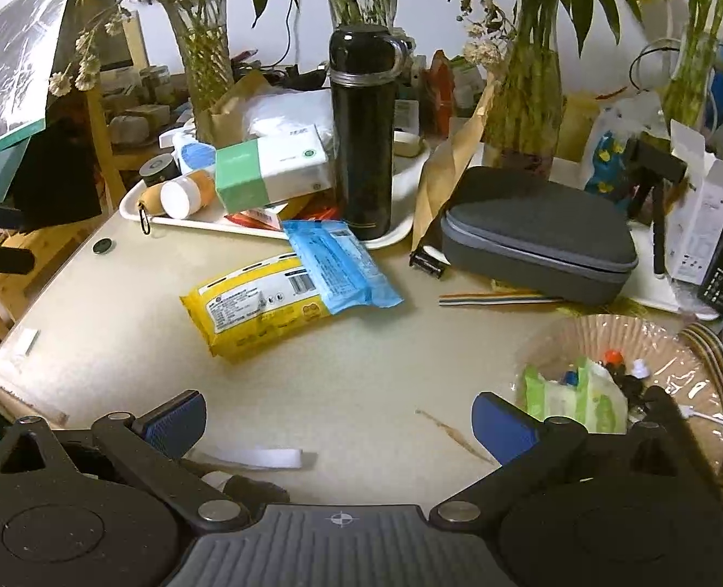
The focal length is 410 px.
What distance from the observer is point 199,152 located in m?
0.559

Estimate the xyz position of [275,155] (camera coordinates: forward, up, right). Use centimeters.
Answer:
(44.8, 16.0, -9.8)

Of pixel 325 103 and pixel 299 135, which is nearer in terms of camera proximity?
pixel 299 135

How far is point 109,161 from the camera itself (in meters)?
0.735

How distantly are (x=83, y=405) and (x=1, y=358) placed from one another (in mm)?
178

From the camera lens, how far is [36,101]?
1.581 ft

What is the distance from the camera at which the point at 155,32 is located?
0.999m

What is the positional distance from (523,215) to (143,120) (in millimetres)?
932

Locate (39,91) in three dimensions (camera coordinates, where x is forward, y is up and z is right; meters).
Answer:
(0.481, 0.358, -0.555)

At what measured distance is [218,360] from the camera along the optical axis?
37.0 centimetres

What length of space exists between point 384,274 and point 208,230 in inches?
8.85

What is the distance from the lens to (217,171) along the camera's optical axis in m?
0.448

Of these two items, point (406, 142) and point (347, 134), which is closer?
point (347, 134)

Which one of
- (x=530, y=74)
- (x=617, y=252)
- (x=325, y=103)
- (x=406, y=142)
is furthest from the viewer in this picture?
(x=406, y=142)

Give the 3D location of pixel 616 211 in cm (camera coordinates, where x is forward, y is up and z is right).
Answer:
(39.4, 9.4, 29.1)

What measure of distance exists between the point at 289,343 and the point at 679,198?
0.484 m

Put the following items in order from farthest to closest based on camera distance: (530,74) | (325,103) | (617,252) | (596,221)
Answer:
(325,103) > (530,74) > (596,221) > (617,252)

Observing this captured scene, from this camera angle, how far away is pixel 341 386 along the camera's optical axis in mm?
350

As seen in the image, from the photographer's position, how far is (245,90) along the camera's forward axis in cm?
57.9

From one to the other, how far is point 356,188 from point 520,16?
313mm

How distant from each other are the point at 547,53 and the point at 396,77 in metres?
0.238

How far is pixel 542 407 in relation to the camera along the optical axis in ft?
0.950

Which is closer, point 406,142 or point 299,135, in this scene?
point 299,135
